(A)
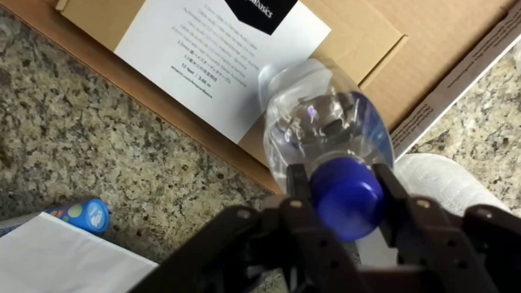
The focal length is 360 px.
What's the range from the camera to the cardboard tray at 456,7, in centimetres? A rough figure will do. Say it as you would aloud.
thirty centimetres
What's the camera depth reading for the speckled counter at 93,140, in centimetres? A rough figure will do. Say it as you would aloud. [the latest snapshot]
thirty-seven centimetres
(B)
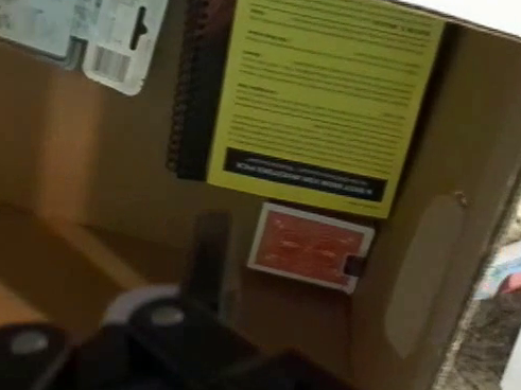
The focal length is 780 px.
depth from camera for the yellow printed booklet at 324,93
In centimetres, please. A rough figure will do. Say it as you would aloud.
fifty-four centimetres
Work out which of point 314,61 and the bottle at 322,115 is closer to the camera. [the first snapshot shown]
the bottle at 322,115
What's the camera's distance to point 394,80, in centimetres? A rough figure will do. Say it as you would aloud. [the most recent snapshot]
fifty-three centimetres
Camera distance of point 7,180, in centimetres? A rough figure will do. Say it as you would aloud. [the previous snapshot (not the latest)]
thirty-nine centimetres
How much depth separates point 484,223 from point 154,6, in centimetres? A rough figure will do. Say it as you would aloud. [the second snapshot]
nineteen centimetres
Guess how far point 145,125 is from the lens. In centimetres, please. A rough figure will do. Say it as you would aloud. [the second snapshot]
sixty-one centimetres
